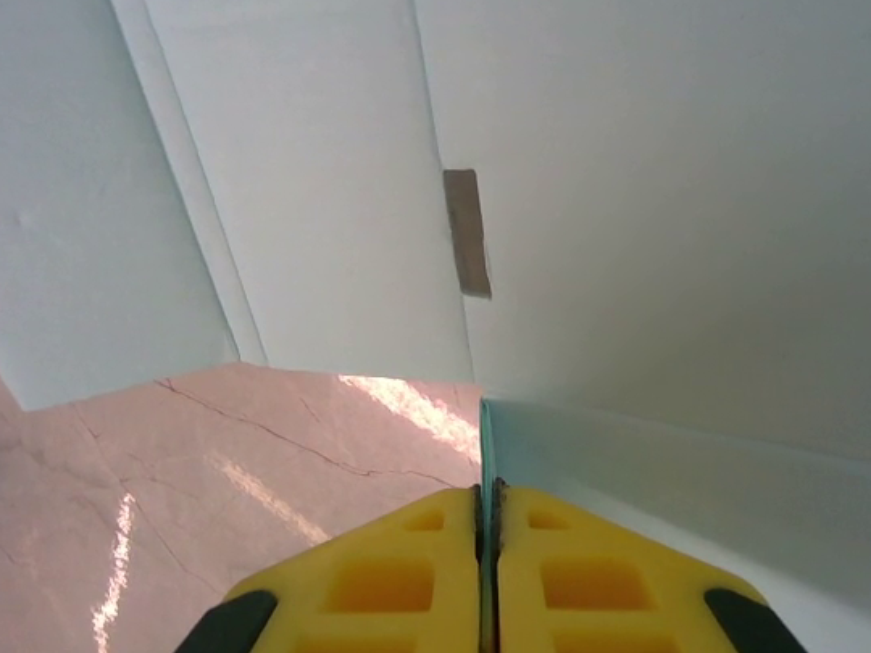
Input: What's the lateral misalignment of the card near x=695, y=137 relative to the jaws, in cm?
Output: Right 2.4cm
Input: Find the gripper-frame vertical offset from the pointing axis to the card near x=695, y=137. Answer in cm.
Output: Up 5.5cm
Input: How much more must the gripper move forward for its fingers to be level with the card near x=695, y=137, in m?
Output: 0.006m
